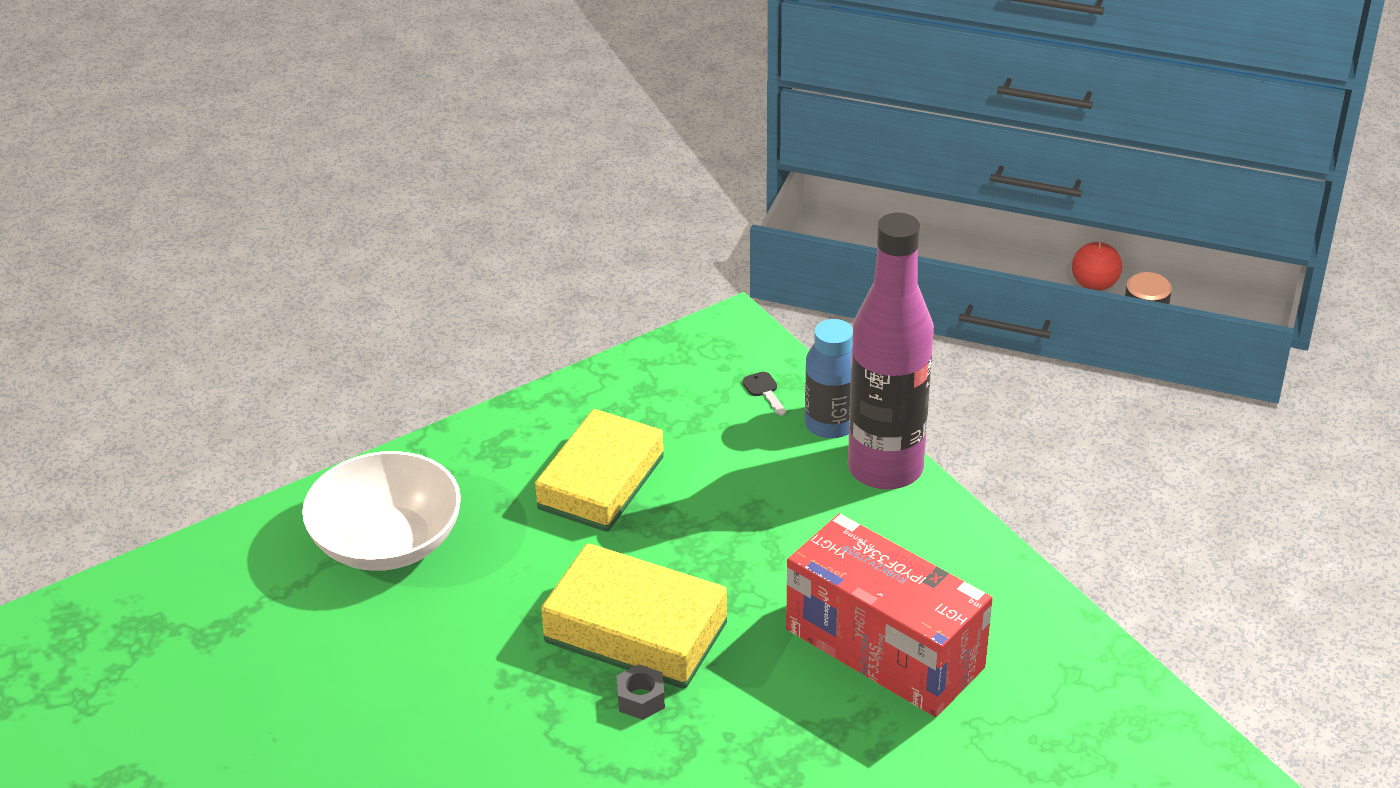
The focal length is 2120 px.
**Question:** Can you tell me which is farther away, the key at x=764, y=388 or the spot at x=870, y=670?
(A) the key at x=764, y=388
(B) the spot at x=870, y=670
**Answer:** A

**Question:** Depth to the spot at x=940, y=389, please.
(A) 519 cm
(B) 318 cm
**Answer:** B

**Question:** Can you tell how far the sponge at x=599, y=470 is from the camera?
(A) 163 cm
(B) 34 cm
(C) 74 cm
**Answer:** A

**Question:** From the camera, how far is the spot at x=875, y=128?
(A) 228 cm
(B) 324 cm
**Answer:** B

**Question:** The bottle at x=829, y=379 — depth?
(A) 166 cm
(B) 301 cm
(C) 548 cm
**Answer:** A

